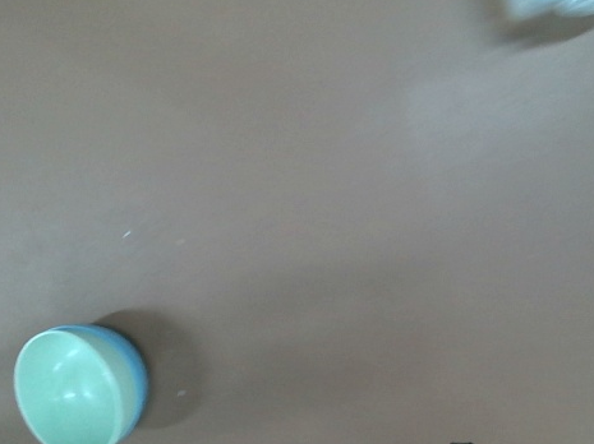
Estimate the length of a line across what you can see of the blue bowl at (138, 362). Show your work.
Real size ≈ 12.5 cm
Edge pixels: (14, 393), (147, 393)
Size in the image = 147 - 14 = 133 px
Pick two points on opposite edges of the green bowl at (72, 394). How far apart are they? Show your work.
Real size ≈ 12.5 cm
Edge pixels: (14, 393), (147, 393)
Size in the image = 147 - 14 = 133 px
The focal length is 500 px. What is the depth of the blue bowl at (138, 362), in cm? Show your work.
Distance = focal length * real size / size in the image = 500 * 12.5 / 133 = 47.0 cm
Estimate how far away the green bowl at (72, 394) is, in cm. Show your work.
Distance = focal length * real size / size in the image = 500 * 12.5 / 133 = 47.0 cm
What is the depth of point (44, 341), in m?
0.47
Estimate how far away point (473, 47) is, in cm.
45.4
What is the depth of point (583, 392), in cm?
49.6
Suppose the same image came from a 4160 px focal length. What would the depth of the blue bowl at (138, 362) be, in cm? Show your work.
Distance = focal length * real size / size in the image = 4160 * 12.5 / 133 = 391.0 cm
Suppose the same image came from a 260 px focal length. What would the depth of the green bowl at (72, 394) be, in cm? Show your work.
Distance = focal length * real size / size in the image = 260 * 12.5 / 133 = 24.4 cm
